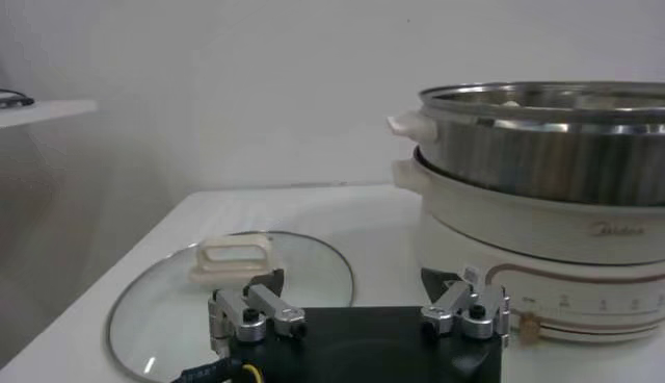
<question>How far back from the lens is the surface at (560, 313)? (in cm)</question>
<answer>30.2cm from the camera.</answer>
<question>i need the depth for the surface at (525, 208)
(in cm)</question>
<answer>About 28.5cm.</answer>
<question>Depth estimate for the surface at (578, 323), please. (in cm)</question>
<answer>30.1cm.</answer>
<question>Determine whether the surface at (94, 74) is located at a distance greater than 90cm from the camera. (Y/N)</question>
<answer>N</answer>
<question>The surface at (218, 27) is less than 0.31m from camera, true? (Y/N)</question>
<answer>N</answer>
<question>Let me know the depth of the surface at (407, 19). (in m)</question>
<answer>Maybe 0.636m.</answer>
